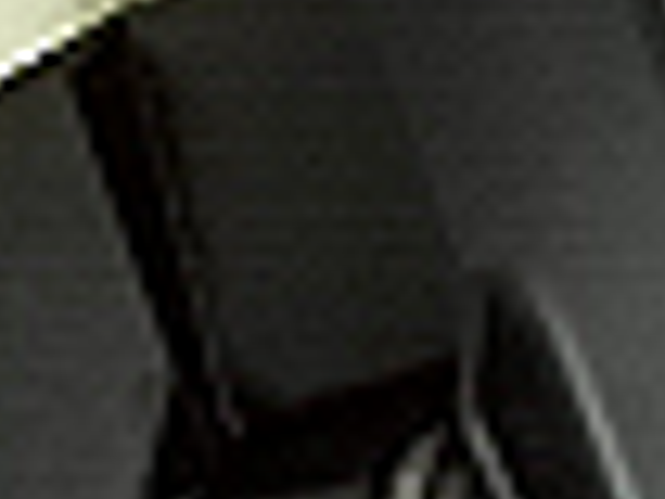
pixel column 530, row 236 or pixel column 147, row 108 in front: pixel column 530, row 236
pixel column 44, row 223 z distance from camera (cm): 69.6
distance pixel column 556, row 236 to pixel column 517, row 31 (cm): 9.3
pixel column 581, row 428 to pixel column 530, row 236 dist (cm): 9.0
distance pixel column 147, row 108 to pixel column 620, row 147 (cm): 30.3
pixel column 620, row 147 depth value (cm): 48.7
